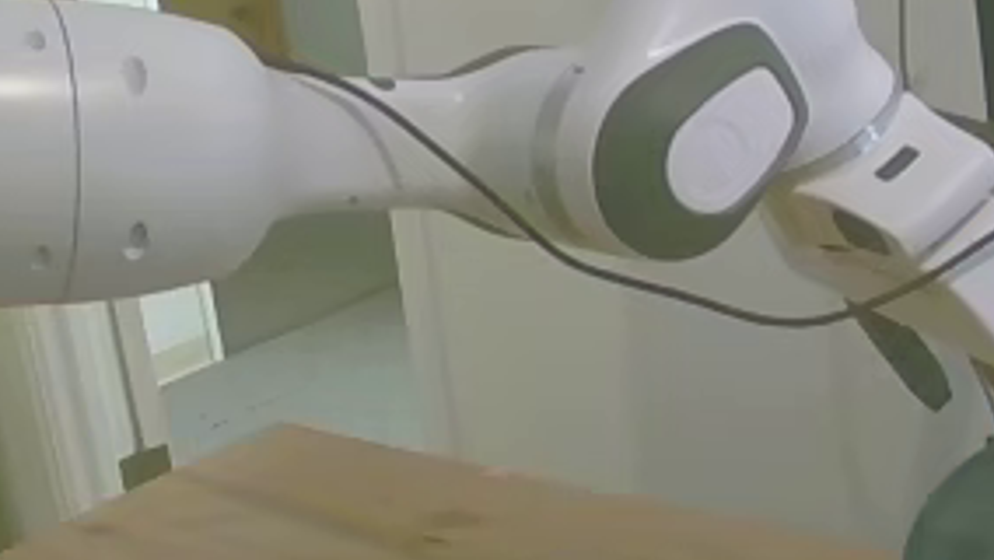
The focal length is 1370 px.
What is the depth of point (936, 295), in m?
0.631
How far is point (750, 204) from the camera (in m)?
0.578
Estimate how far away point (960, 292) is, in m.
0.594
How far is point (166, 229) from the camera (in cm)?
46.0
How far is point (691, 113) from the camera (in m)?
0.555
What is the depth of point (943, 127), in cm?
61.5
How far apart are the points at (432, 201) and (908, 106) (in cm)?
22.5
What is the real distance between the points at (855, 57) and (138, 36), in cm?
32.4
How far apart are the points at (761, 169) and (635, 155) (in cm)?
6.0
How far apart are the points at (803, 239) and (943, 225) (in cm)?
7.9
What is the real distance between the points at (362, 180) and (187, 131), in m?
0.171
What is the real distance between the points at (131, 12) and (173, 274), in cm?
9.1
